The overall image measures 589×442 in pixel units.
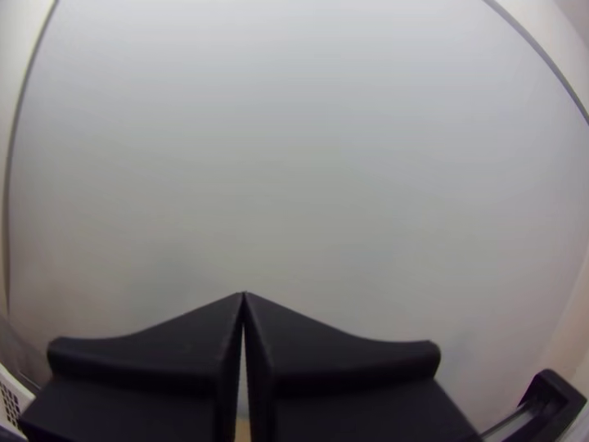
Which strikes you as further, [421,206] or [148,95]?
[421,206]

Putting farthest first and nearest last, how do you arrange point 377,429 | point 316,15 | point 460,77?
point 460,77
point 316,15
point 377,429

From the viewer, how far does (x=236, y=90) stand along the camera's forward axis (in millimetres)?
449

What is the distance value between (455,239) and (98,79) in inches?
31.99

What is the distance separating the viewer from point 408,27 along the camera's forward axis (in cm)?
44.2

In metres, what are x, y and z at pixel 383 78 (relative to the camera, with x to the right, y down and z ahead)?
(0.177, -0.262, 0.465)

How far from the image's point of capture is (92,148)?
1.440 ft

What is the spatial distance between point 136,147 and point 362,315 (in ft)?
1.84

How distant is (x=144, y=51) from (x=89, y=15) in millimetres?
205

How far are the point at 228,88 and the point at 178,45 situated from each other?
0.446ft

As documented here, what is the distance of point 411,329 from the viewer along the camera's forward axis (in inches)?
22.88

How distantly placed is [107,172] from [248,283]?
35.3 cm

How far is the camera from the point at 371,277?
21.39 inches

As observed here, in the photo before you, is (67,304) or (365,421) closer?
(365,421)

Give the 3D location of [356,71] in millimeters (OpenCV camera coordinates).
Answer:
(123, -270, 459)

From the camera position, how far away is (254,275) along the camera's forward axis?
52.0 centimetres

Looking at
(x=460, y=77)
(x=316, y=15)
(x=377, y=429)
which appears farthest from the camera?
(x=460, y=77)

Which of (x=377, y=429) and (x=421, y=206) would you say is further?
(x=421, y=206)

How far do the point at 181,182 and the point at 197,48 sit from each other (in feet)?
0.83

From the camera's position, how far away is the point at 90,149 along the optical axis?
0.44 metres

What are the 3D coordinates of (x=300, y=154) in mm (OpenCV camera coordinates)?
(13, -116, 483)

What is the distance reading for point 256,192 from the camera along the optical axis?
1.607 feet

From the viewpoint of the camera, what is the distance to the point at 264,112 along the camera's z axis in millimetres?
462
